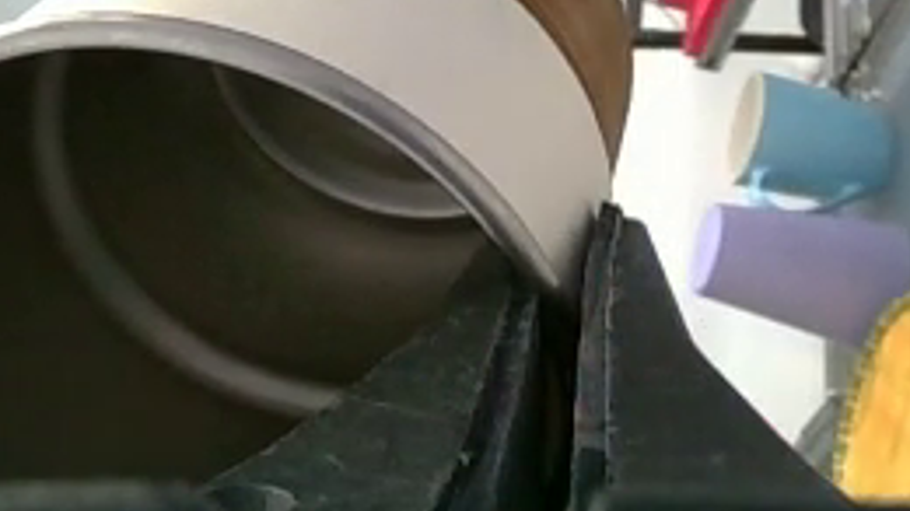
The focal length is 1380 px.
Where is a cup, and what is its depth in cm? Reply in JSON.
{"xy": [817, 274], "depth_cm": 87.4}
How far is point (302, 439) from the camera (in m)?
0.083
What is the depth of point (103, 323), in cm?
16.3
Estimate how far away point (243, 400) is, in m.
0.169
